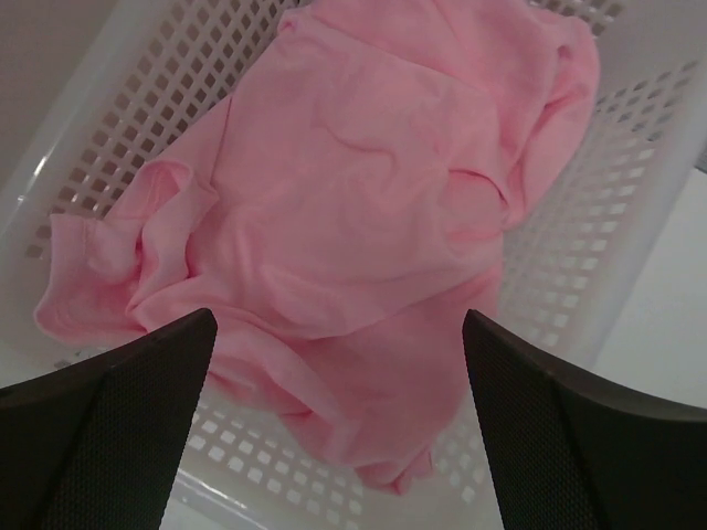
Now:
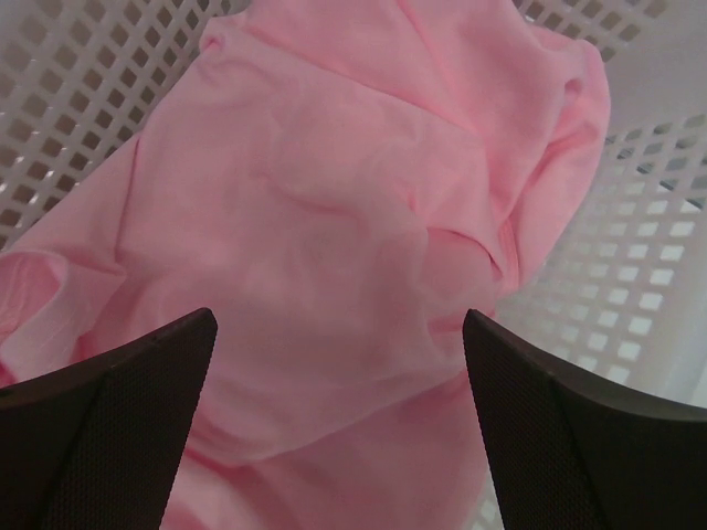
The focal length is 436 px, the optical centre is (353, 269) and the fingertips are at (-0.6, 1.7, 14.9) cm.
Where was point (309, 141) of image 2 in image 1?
[357, 99]
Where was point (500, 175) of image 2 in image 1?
[509, 126]
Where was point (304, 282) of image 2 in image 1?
[349, 204]
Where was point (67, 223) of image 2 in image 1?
[181, 155]
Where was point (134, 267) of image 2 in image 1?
[223, 195]
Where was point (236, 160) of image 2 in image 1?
[301, 115]
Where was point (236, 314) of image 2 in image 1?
[298, 229]
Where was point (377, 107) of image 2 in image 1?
[410, 74]
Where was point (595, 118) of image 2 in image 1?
[587, 80]
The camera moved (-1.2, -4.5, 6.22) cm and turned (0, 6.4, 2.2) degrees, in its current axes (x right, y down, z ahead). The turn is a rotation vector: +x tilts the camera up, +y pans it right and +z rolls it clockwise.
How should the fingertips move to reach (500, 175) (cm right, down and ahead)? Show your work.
In image 1: (509, 126)
Lens distortion: small
Without the rotation = (509, 126) rotated by (0, -6.4, -2.2) degrees = (451, 126)
Disparity in x = 451 - 500 = -49 px
Pixels from centre = 451 - 353 = 98 px
Depth = (focal length · move right - pixels from centre · move ahead) / disparity = (436 · (-1.2) - 98 · 6.22) / (-49) = (-523.2 - 609.56) / (-49) = -1132.76 / (-49) = 23.1 cm
Right of the camera = (x - centre x) · depth / focal length = (500 - 353) · 23.1 / 436 = 7.8 cm
Down from the camera = (y - centre y) · depth / focal length = (175 - 269) · 23.1 / 436 = -5.0 cm
From the fingertips = (right, down, depth) - fingertips = (7.8, -5.0, 23.1) - (-0.6, 1.7, 14.9) = (8.4, -6.7, 8.2) cm
Between the fingers? no
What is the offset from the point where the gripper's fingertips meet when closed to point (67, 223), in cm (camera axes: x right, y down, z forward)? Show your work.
In image 1: (181, 155)
Lens distortion: small
Without the rotation = (181, 155) rotated by (0, -6.4, -2.2) degrees = (117, 157)
Disparity in y = 157 - 223 = -66 px
Pixels from centre = 157 - 269 = -112 px
Depth = (focal length · move down - pixels from centre · move ahead) / disparity = (436 · (-4.5) - (-112) · 6.22) / (-66) = (-1962 - (-696.64)) / (-66) = -1265.36 / (-66) = 19.2 cm
Right of the camera ≈ -12.8 cm
Down from the camera ≈ -2.0 cm
From the fingertips = (right, down, depth) - fingertips = (-12.8, -2.0, 19.2) - (-0.6, 1.7, 14.9) = (-12.2, -3.7, 4.3) cm
Between the fingers? no
